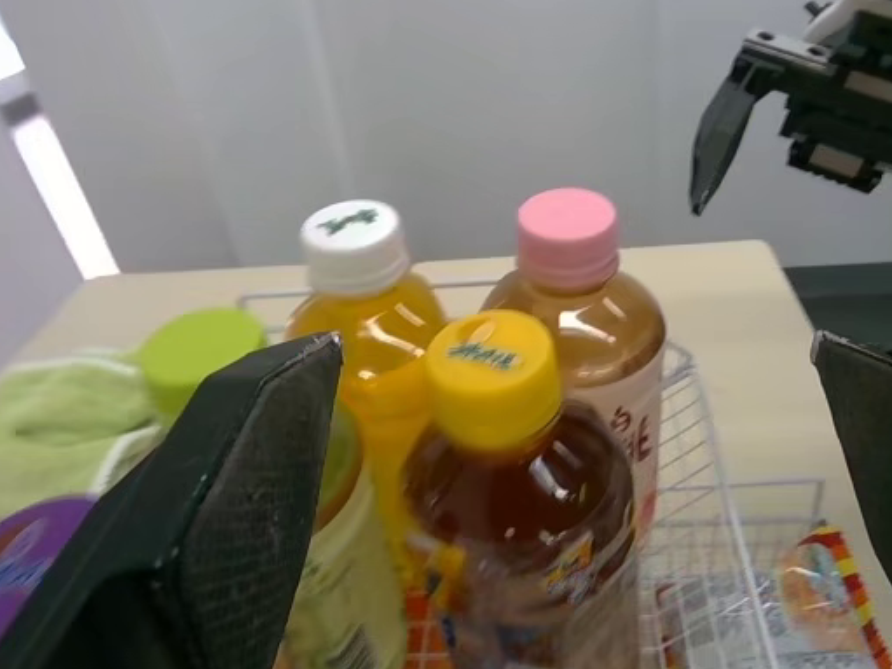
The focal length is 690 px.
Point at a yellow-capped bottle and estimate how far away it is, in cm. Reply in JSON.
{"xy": [521, 495], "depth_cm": 16.4}
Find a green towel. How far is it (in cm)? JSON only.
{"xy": [61, 425], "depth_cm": 50.3}
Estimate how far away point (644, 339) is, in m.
0.225
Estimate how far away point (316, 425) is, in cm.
8.9
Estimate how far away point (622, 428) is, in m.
0.235
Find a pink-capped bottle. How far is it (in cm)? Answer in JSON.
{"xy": [606, 322], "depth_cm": 22.3}
